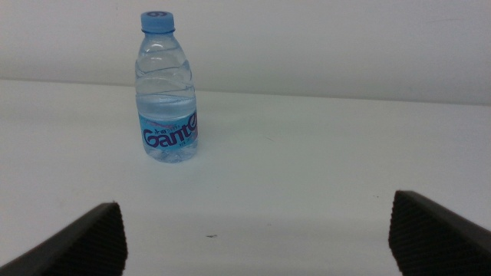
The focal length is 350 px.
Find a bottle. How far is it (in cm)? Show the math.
Pixel: (166, 96)
Opposite edges: (136, 88), (193, 85)
Apparent size = sqrt((193 - 136)**2 + (88 - 85)**2) = 57 px
True size ~ 6.2 cm
Distance = focal length * true size / apparent size = 350 * 6.2 / 57 = 38.1 cm
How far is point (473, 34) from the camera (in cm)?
59.1
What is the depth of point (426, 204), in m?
0.106
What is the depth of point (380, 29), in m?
0.589
